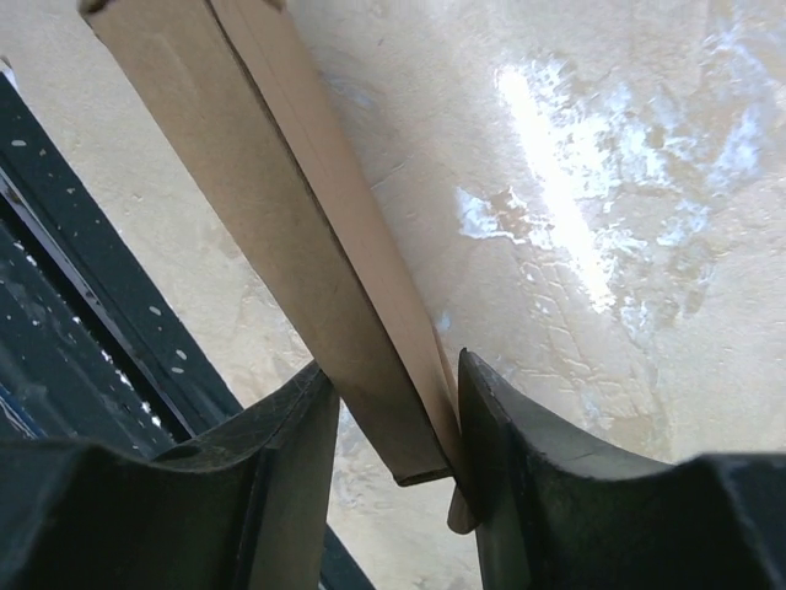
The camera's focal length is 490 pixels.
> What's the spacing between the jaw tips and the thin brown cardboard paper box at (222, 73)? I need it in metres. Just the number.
0.093
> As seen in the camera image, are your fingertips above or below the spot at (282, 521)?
above
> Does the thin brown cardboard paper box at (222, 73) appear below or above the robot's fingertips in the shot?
above
